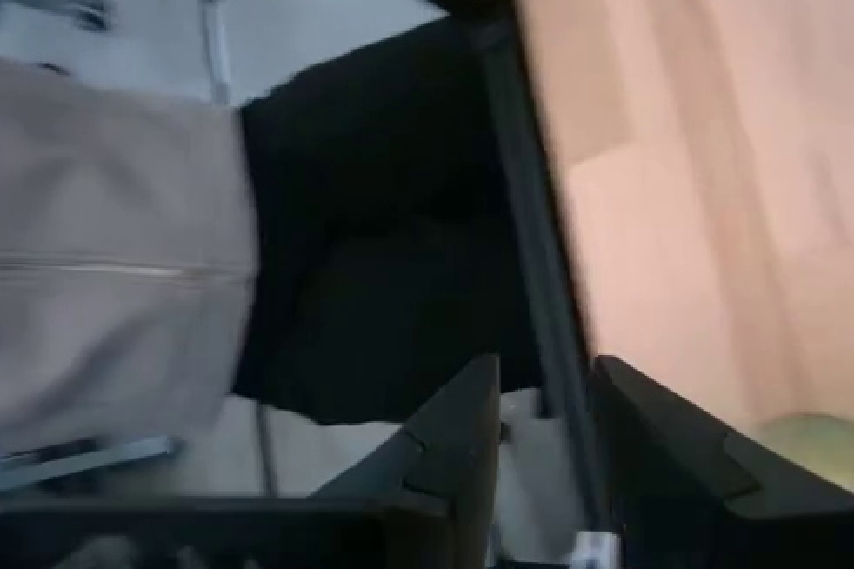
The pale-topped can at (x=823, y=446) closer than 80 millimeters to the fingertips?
nope

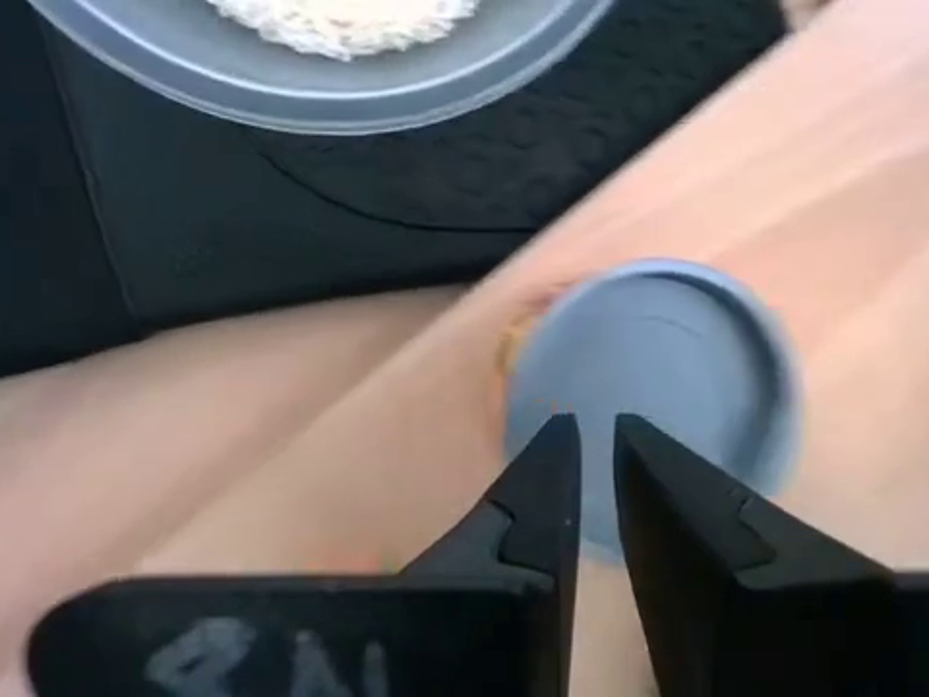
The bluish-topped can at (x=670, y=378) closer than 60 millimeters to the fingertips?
yep

